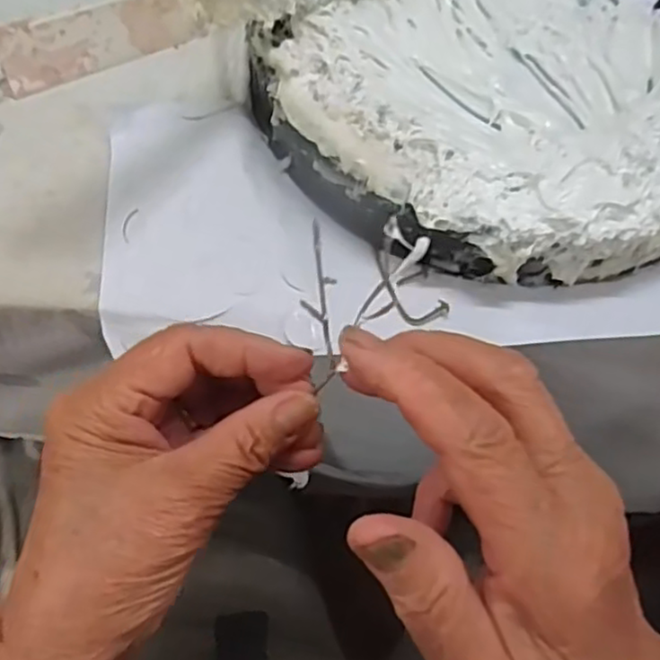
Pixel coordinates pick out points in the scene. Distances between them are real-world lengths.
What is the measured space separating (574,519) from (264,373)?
0.368ft

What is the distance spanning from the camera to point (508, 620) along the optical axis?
0.181 meters

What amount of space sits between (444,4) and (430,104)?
82 mm

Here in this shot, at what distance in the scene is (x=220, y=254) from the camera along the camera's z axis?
33.5cm

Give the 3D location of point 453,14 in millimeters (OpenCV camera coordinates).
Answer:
(67, -171, 372)

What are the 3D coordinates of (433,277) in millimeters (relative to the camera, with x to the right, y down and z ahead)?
(50, -25, 335)

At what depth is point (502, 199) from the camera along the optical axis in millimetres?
304

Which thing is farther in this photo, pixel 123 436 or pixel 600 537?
pixel 123 436

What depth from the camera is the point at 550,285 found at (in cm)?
33.0

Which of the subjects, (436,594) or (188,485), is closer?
(436,594)

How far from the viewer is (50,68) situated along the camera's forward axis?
0.269 metres

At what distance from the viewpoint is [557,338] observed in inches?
12.64

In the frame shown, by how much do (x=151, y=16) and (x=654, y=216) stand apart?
9.13 inches

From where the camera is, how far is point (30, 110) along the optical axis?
1.233 ft

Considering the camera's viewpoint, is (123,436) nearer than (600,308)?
Yes

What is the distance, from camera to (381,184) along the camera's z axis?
31.0 cm

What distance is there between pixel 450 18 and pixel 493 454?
28.1 cm

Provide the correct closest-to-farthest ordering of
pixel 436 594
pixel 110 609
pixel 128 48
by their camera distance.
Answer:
pixel 436 594 → pixel 110 609 → pixel 128 48

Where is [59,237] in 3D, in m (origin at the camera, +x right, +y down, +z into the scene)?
(-0.136, -0.046, 0.346)

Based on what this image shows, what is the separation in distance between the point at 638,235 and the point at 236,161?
195 mm

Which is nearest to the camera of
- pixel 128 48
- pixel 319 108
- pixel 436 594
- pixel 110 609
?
pixel 436 594

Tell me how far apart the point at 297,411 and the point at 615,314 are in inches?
6.84

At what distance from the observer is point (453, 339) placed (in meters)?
0.211
